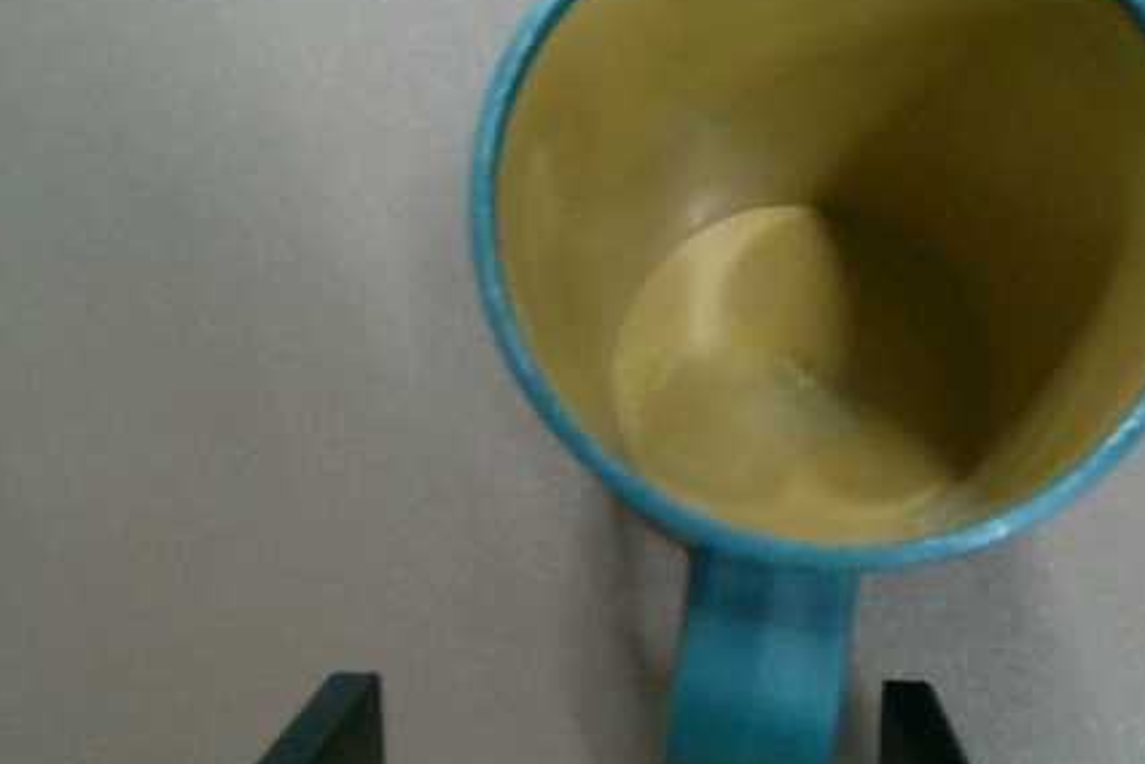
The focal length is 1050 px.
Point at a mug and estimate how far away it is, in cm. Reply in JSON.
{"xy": [845, 213], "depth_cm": 21.1}
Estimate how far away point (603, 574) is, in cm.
19.6
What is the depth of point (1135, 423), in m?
0.10
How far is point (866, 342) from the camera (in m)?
0.20
